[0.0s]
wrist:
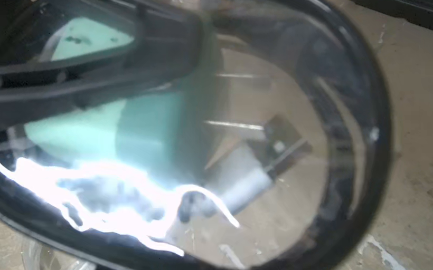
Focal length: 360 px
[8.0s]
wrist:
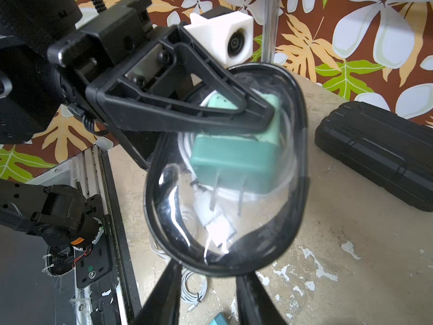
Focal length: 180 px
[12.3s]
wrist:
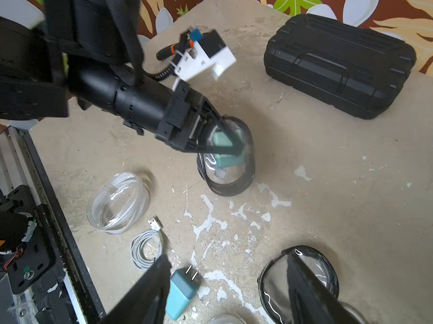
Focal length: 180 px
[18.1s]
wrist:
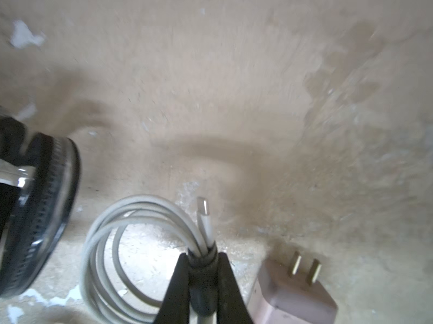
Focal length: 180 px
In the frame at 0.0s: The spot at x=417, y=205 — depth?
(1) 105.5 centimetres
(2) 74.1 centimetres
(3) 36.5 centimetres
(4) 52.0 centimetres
(3) 36.5 centimetres
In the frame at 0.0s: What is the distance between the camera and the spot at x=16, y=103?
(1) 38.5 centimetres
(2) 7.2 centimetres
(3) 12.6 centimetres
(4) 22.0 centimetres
(2) 7.2 centimetres
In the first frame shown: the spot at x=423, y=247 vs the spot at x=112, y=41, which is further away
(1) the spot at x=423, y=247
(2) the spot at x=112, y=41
(1) the spot at x=423, y=247
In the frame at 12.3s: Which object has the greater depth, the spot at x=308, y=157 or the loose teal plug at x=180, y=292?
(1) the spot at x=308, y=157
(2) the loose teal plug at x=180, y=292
(1) the spot at x=308, y=157
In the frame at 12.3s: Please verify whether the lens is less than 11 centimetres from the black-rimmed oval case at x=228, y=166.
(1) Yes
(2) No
(2) No
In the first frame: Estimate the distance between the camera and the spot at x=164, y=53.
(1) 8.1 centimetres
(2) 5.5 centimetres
(1) 8.1 centimetres
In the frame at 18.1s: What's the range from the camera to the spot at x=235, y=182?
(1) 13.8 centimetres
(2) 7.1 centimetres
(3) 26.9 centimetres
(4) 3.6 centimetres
(1) 13.8 centimetres
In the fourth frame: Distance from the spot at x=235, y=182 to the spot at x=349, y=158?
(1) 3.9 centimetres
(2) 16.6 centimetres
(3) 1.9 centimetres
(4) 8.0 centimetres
(4) 8.0 centimetres
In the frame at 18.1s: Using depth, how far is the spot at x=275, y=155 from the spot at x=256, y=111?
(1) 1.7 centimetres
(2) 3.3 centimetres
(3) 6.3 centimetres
(2) 3.3 centimetres
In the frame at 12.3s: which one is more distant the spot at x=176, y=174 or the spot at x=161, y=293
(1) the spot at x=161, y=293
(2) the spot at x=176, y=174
(2) the spot at x=176, y=174
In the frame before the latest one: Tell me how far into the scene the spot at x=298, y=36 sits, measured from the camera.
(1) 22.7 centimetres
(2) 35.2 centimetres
(2) 35.2 centimetres
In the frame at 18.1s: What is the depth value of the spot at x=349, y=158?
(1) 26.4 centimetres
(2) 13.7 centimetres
(2) 13.7 centimetres
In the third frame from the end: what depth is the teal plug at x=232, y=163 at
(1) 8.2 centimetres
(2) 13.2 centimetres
(1) 8.2 centimetres
